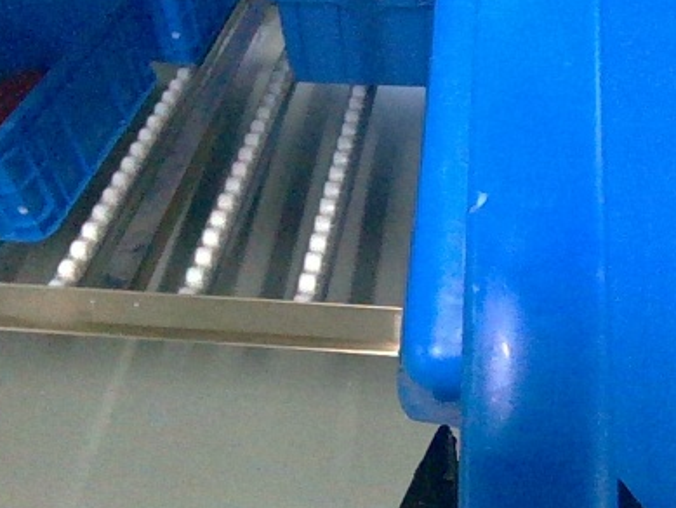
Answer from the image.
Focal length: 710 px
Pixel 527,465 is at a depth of 6.5 cm.
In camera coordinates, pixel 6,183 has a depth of 95.6 cm.
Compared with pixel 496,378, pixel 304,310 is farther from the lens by 80.1 cm.
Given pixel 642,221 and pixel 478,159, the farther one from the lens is pixel 642,221.
